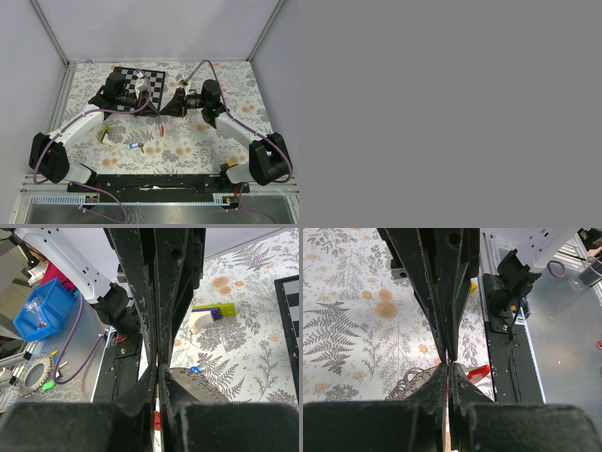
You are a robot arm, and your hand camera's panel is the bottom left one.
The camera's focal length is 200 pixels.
1. quick q: the point at (x=268, y=369) under 200 millimeters from the cam?
1: Yes 2: No
2
2. i need the depth for the point at (x=231, y=405)
Use mm. No need to be exact.
32 millimeters
3. Say the depth of the point at (x=145, y=366).
1: 488 millimeters 2: 278 millimeters
1
4. Roughly how much farther back than the point at (x=168, y=353) is the point at (x=65, y=289)?
1: 729 millimeters 2: 1489 millimeters
1
5. When you look at this picture and think about how far things are from the camera, which would you say is nearer, the point at (x=48, y=391) or the point at (x=39, y=263)?
1: the point at (x=39, y=263) 2: the point at (x=48, y=391)
2
